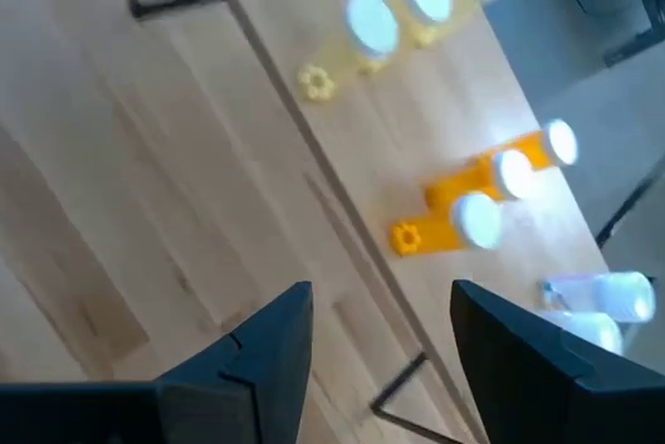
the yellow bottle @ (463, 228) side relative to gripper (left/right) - right
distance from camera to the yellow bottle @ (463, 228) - 7.4 inches
